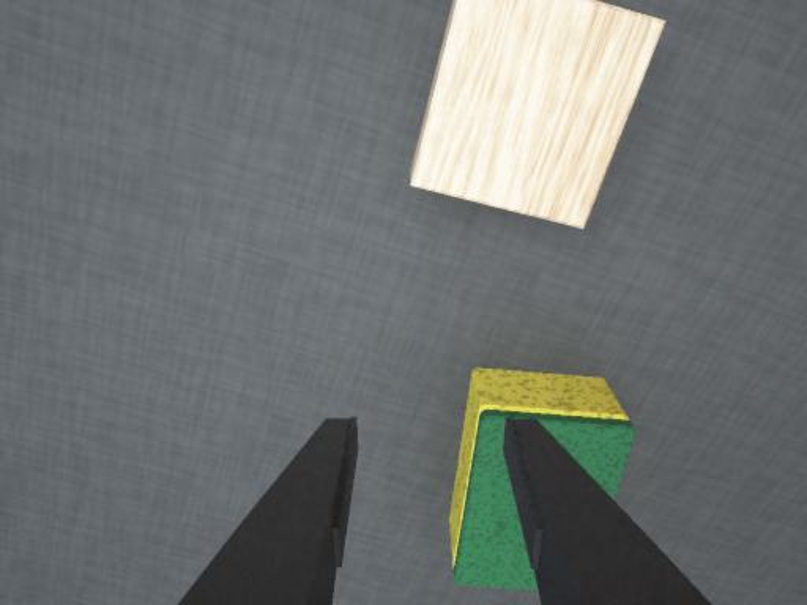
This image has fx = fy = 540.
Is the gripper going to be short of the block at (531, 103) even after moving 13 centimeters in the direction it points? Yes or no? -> no
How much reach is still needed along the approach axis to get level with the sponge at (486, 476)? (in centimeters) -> 7.1 centimeters
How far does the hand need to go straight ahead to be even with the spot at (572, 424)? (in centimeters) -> 7.1 centimeters
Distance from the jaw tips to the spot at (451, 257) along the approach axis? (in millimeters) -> 106 millimeters
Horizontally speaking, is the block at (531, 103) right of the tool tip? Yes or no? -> yes
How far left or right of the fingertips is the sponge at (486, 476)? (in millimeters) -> 25 millimeters right
